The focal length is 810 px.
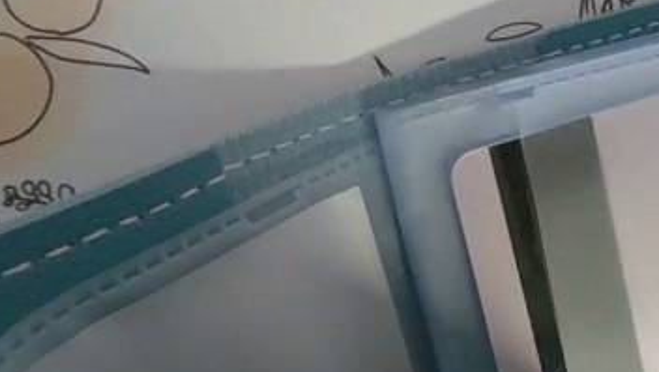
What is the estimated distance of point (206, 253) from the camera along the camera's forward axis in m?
0.083

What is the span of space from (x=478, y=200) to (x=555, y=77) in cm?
1.6

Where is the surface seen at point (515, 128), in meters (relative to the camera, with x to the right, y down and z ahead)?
(0.020, -0.006, 0.084)

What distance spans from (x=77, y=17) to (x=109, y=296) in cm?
2.7

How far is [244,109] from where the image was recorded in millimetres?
89

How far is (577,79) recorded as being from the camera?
84 millimetres

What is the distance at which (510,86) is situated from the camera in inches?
3.36

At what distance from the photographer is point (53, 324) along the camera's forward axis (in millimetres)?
80

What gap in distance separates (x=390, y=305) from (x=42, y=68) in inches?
1.63

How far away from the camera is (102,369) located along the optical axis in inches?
3.16

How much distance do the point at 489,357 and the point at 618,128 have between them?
3.0 centimetres

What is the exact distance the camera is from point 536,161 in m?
0.085

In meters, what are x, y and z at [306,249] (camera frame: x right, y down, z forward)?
(-0.002, 0.006, 0.086)

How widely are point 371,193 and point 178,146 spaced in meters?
0.020

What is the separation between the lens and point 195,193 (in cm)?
8.4

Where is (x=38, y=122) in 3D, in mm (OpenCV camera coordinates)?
(-27, -6, 84)

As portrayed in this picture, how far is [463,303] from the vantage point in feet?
0.293

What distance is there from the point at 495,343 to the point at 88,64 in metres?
0.051
